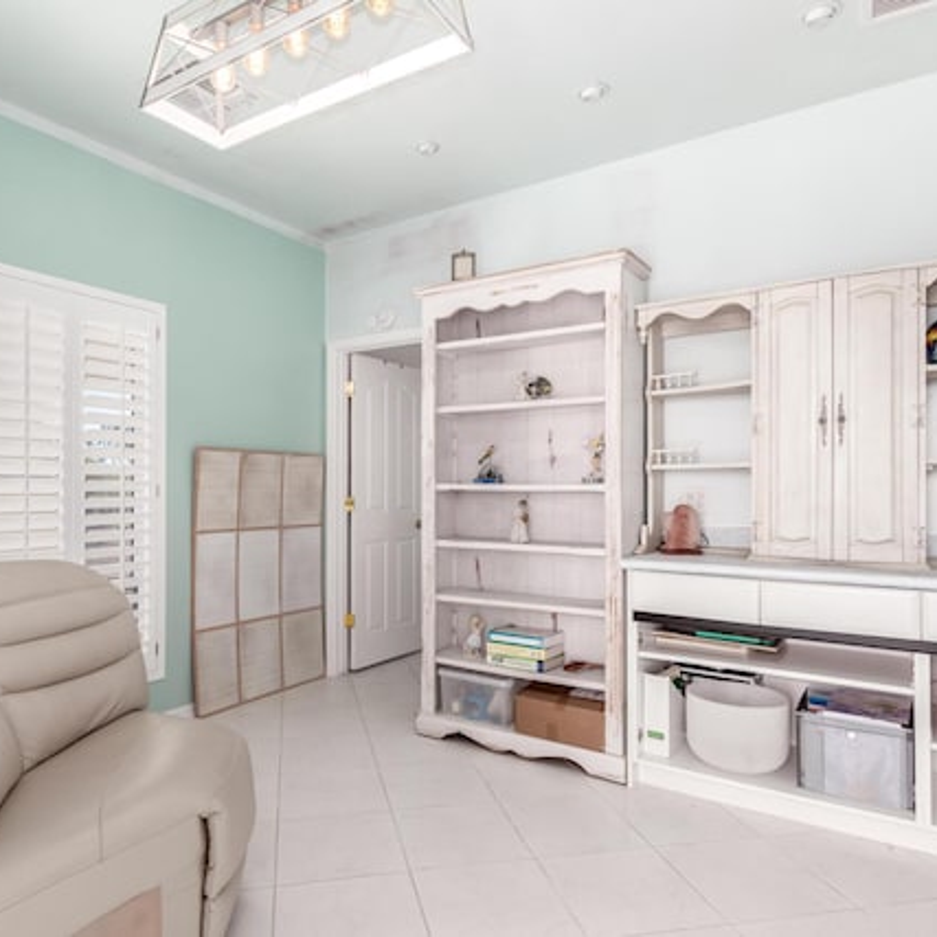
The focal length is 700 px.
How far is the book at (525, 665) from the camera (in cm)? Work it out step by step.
Endpoints: (488, 662), (563, 664)
Actual size ≈ 35.1 cm
Size in the image = sqrt((563 - 488)^2 + (664 - 662)^2) = 75 px
Depth = focal length * actual size / size in the image = 700 * 35.1 / 75 = 327.6 cm
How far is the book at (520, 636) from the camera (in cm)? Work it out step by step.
Endpoints: (486, 632), (563, 641)
Actual size ≈ 36.3 cm
Size in the image = sqrt((563 - 486)^2 + (641 - 632)^2) = 78 px
Depth = focal length * actual size / size in the image = 700 * 36.3 / 78 = 325.8 cm
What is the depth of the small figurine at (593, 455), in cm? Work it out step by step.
Endpoints: (599, 434), (592, 483)
Actual size ≈ 23.5 cm
Size in the image = sqrt((599 - 592)^2 + (483 - 434)^2) = 49 px
Depth = focal length * actual size / size in the image = 700 * 23.5 / 49 = 335.7 cm
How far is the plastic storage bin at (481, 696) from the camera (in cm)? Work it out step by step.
Endpoints: (438, 689), (513, 703)
Actual size ≈ 36.8 cm
Size in the image = sqrt((513 - 438)^2 + (703 - 689)^2) = 76 px
Depth = focal length * actual size / size in the image = 700 * 36.8 / 76 = 338.9 cm
